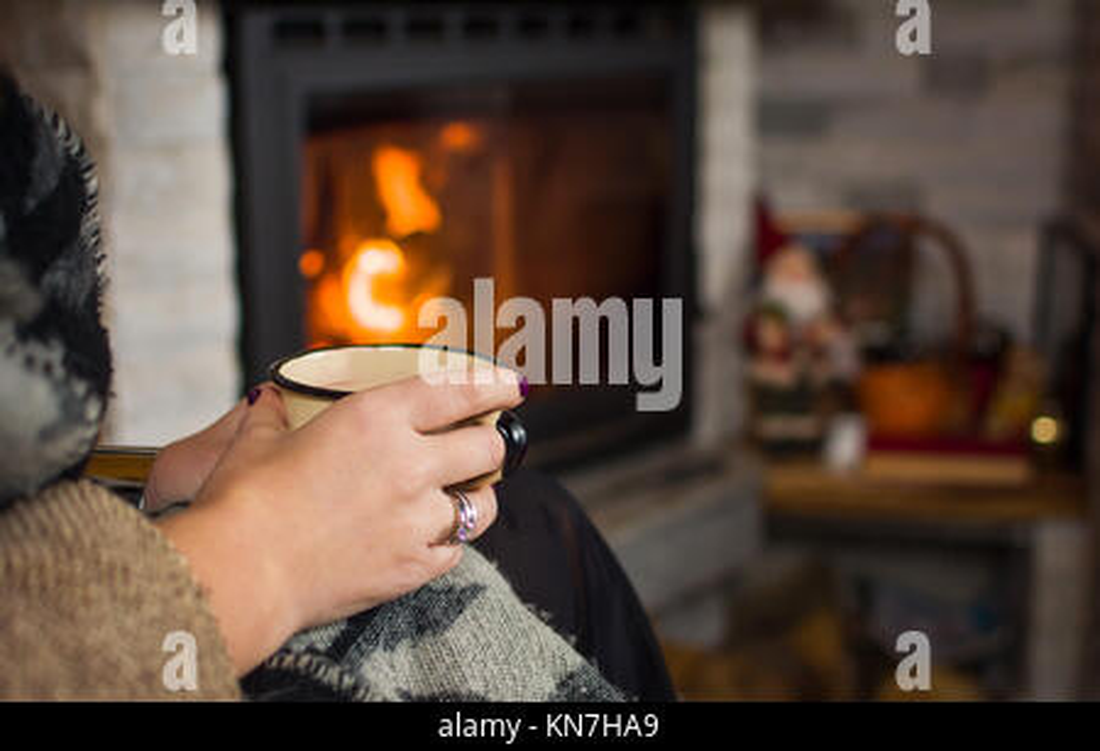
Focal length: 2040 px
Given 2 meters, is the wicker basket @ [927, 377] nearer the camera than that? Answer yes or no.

no

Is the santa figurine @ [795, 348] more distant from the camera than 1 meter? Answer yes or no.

yes

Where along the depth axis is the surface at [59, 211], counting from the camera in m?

1.53 meters

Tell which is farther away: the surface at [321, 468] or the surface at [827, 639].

the surface at [827, 639]

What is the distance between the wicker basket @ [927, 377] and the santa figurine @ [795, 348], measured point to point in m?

0.22 meters

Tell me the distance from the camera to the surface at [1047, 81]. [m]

3.29 meters

